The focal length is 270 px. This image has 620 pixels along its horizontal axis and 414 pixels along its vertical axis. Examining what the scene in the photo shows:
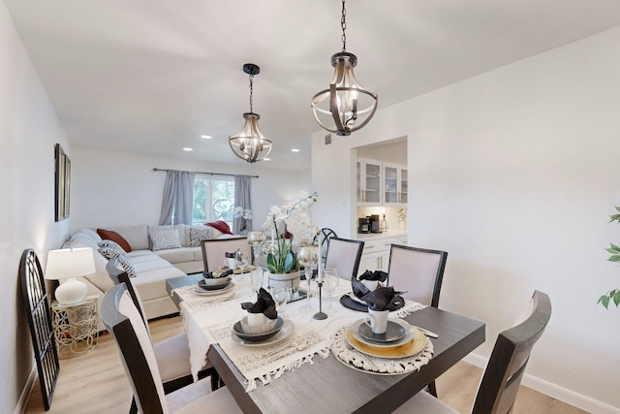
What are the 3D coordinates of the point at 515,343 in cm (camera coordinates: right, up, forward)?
(52, -34, 68)

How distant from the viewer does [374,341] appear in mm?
1043

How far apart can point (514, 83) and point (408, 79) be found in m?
0.78

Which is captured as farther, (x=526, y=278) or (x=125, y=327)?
(x=526, y=278)

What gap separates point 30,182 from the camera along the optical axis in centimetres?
206

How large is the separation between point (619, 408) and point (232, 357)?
238 cm

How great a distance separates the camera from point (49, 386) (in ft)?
6.06

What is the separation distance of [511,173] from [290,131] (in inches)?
105

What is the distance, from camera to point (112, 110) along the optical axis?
3.02 metres

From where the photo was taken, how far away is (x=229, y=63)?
2.04m

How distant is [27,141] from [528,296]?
3.89 m

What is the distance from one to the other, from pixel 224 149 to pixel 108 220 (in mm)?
2644

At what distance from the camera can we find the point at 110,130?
380 cm

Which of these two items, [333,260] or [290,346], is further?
[333,260]

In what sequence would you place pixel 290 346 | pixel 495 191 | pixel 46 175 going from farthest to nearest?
pixel 46 175 > pixel 495 191 > pixel 290 346

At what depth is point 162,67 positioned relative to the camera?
2.10 meters

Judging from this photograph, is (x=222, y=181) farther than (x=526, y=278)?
Yes

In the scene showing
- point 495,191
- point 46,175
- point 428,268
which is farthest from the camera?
point 46,175

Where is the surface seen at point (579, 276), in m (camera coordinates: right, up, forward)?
(1.81, -0.47, 1.81)

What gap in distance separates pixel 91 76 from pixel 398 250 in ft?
9.39

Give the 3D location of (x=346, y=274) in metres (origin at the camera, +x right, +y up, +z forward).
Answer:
(0.31, -0.57, 2.29)

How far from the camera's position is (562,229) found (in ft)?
6.13

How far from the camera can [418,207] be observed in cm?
270
